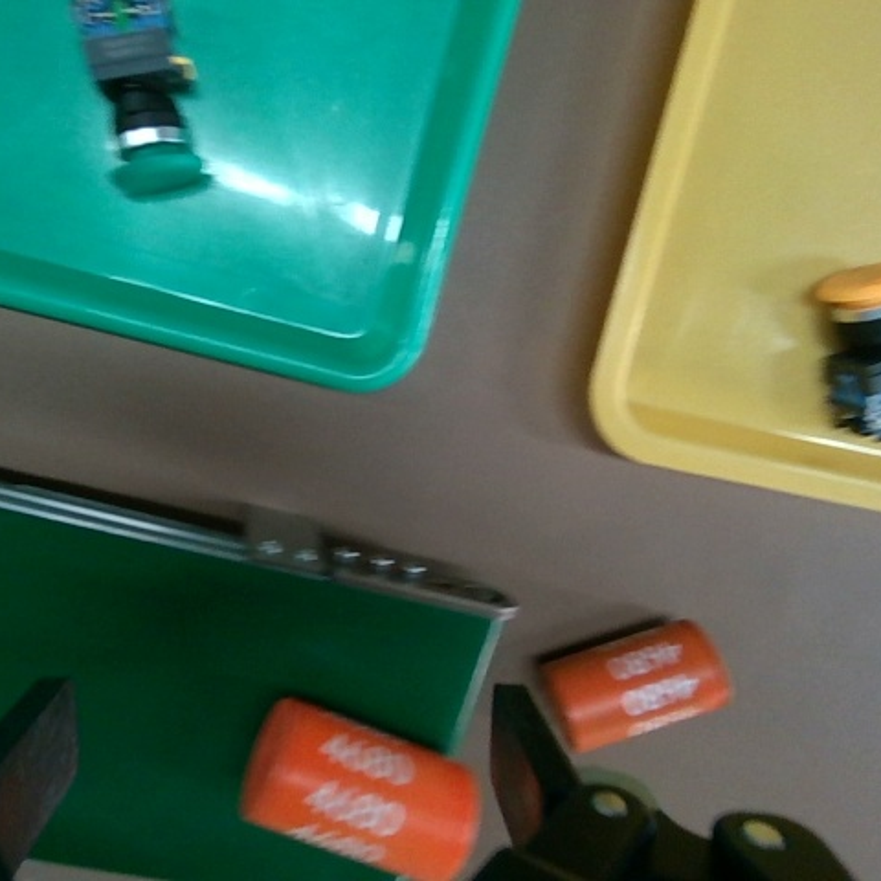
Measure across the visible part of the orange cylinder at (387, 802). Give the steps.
True span ≈ 9.7 cm
Endpoints: (252, 753), (476, 834)
Apparent span = √((476 − 252)² + (834 − 753)²) = 238 px
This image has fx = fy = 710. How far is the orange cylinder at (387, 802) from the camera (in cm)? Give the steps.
Distance from the camera = focal length × true span / apparent span = 710 × 9.7 / 238 = 28.9 cm
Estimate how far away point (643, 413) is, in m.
0.342
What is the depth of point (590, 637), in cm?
37.7
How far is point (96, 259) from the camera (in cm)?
31.3
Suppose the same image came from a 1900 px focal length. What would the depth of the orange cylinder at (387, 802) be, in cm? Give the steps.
Distance from the camera = focal length × true span / apparent span = 1900 × 9.7 / 238 = 77.4 cm
